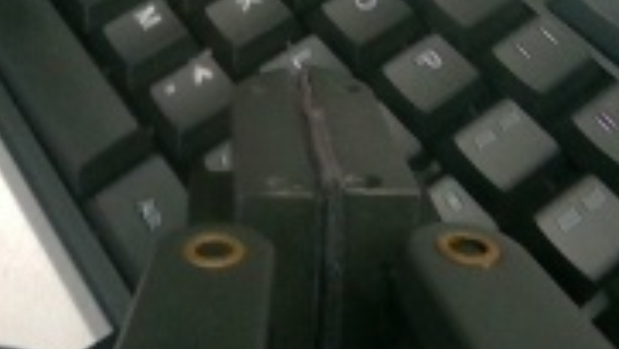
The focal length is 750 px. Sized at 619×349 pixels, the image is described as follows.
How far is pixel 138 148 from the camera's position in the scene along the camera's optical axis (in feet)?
0.450

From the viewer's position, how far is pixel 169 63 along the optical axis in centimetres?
14.5

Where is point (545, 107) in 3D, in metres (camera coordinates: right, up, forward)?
(0.042, 0.012, 0.139)

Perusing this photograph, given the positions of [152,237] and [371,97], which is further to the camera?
[152,237]

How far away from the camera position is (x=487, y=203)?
0.434 feet

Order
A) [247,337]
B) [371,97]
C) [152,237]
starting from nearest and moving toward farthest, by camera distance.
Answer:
1. [247,337]
2. [371,97]
3. [152,237]

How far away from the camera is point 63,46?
0.146 m

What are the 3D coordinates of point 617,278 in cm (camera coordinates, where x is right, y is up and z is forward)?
(4.8, -1.6, 12.6)

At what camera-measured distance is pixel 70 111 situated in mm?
140

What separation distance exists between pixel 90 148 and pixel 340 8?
0.184ft

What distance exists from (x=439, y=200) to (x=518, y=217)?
0.54 inches

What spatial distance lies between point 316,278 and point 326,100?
0.083 feet

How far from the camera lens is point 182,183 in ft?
0.450

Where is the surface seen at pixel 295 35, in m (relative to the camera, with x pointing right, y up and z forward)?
(-0.003, 0.028, 0.147)

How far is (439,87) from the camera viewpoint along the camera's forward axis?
139mm

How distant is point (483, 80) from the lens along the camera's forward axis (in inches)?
5.58

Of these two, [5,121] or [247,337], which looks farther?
[5,121]

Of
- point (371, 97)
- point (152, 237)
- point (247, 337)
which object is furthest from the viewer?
point (152, 237)

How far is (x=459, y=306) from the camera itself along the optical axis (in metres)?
0.066

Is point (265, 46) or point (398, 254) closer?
point (398, 254)

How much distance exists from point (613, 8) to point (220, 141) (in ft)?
0.262

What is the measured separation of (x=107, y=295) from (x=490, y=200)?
0.219 ft
